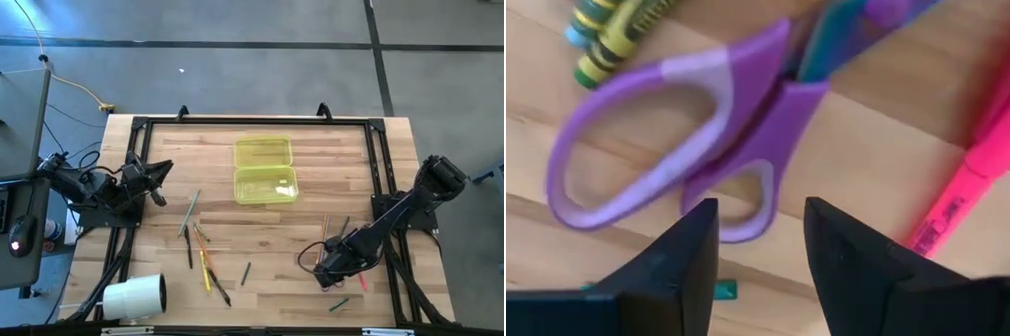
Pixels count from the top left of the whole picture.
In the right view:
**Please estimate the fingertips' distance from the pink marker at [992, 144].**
roughly 0.073 meters

